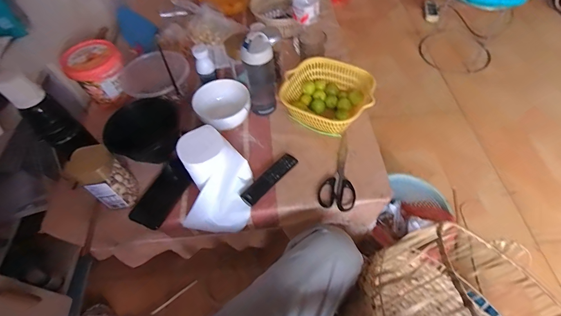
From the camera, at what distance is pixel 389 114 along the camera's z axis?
1.27 m

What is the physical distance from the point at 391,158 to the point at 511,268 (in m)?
0.56

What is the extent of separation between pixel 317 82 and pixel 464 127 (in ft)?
2.57

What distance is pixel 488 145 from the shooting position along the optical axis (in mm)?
1173

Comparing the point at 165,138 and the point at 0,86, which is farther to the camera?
the point at 165,138

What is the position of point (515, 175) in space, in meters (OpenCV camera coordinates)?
(0.861, 0.065, 1.106)

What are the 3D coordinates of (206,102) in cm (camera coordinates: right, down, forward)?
(-18.2, -13.7, 74.5)

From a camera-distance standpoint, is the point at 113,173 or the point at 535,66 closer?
the point at 113,173

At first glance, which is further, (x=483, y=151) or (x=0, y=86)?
(x=483, y=151)

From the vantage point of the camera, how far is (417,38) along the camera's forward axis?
1.54 metres

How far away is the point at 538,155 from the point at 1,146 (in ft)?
5.13

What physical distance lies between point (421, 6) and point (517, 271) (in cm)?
153.6

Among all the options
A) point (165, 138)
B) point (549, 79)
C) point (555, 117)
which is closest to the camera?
point (165, 138)

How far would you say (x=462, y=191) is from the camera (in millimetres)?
1099

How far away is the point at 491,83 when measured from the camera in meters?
1.31

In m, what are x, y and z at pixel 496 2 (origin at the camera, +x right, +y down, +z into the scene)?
(0.828, -0.595, 1.156)

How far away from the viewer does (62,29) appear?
0.91 metres

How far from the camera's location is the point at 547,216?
3.331 ft

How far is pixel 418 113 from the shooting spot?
1262 millimetres

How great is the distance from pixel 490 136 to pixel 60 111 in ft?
4.53

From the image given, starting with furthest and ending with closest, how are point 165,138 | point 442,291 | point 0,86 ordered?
point 442,291, point 165,138, point 0,86

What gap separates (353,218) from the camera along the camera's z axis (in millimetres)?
682

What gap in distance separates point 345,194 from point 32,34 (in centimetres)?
97.1
